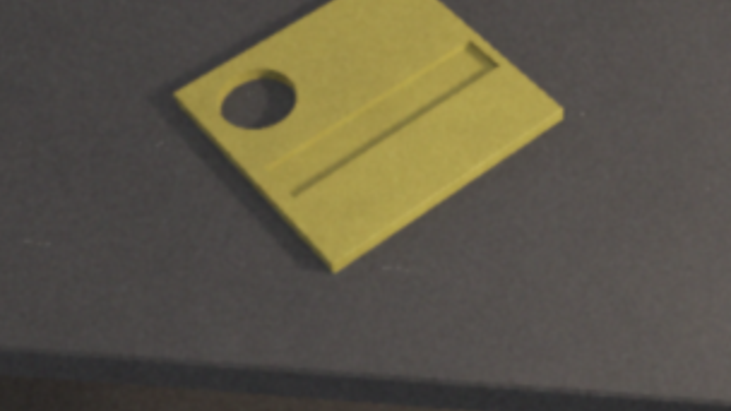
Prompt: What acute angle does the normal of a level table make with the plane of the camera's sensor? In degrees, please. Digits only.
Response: 54

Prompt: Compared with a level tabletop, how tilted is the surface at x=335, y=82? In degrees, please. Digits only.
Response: 0

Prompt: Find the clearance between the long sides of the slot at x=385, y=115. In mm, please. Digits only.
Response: 26

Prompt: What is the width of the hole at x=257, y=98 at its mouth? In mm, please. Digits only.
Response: 43

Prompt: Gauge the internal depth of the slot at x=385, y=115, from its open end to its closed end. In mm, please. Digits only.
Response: 5

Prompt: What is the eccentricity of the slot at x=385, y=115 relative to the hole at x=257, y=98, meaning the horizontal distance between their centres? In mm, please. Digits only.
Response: 71

